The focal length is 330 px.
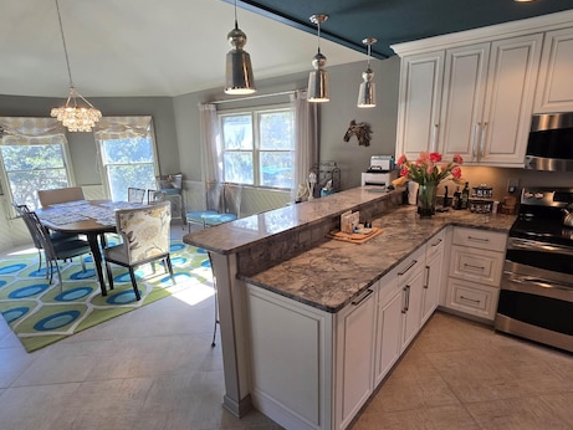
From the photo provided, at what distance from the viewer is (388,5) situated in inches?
84.5

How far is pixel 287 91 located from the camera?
462 cm

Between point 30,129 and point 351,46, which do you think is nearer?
point 351,46

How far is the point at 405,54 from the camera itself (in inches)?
120

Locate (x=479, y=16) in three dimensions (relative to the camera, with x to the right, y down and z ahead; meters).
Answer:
(1.37, -1.40, 2.38)

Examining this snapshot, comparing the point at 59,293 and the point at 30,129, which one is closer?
the point at 59,293

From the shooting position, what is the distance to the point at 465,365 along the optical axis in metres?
2.30

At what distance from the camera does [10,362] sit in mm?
2512

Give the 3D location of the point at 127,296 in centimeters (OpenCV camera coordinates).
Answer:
(-170, 89, 350)

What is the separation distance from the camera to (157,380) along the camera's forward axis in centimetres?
226

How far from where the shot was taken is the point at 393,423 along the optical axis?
185 cm

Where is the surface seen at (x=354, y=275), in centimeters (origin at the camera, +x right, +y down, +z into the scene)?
(35, 32, 167)

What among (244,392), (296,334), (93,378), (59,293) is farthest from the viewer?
(59,293)

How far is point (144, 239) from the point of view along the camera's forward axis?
135 inches

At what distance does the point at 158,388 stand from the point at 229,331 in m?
0.88

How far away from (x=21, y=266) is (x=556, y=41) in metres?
6.24

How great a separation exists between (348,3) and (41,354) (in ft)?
11.1

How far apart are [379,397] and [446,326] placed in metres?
1.11

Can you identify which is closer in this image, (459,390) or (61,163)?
(459,390)

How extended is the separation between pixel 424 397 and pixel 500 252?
1276 millimetres

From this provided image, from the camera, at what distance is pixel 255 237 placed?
1.77 m

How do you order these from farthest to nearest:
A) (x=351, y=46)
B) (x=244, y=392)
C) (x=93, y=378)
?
(x=351, y=46) > (x=93, y=378) > (x=244, y=392)

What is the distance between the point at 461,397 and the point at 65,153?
6561 millimetres
